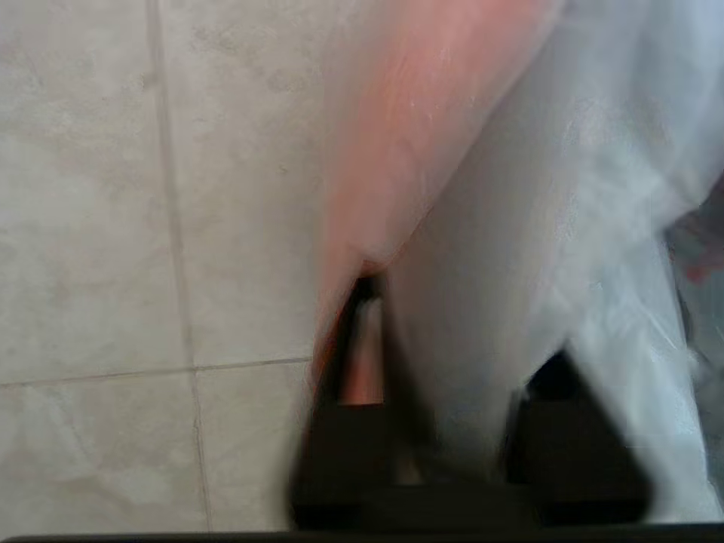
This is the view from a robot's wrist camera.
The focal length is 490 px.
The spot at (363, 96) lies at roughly 0.340 metres from the camera.
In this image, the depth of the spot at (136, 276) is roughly 0.340 metres.
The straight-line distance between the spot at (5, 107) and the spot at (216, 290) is 0.165 metres.
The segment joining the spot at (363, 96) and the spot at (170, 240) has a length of 0.163 metres.
